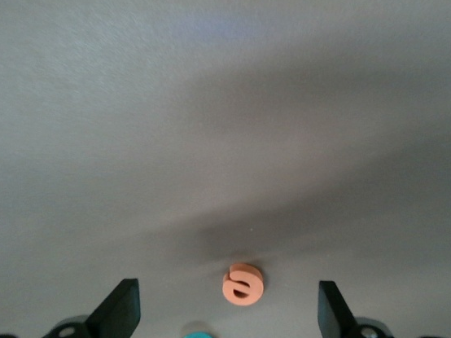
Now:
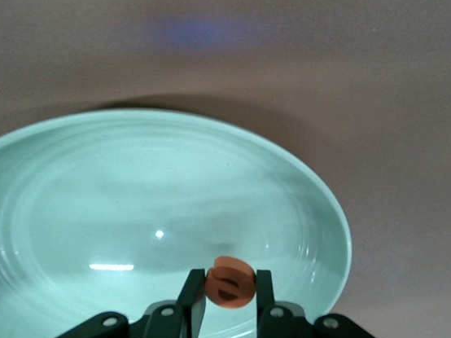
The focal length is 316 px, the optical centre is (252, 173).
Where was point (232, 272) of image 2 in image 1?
moved
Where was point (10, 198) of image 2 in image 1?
out of view
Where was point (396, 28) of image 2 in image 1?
out of view
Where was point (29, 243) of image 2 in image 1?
out of view
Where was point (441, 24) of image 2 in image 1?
out of view
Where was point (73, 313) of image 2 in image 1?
out of view
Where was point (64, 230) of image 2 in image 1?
out of view
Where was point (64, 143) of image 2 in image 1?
out of view
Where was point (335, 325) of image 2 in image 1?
on the gripper
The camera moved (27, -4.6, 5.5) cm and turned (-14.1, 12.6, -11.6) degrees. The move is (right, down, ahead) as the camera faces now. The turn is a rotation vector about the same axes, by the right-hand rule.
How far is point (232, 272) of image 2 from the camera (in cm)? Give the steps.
Match in image 1: it moved, so can't triangulate
Estimated depth ≈ 14.4 cm
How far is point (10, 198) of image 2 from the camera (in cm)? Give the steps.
Match in image 1: out of view, so can't triangulate
Estimated depth ≈ 14.1 cm
